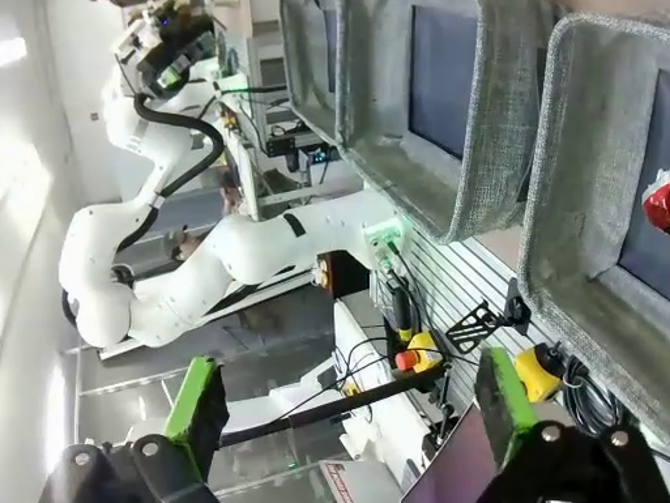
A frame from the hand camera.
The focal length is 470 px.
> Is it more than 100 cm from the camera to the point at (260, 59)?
Yes
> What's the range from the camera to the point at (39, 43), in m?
Its depth is about 3.833 m.
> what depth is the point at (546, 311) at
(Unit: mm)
334 mm or so.
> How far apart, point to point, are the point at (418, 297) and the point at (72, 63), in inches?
Approximately 195.5 in.
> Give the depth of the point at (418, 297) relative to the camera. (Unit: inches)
40.4 in from the camera.
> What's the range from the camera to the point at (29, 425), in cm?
Maybe 222.9 cm.
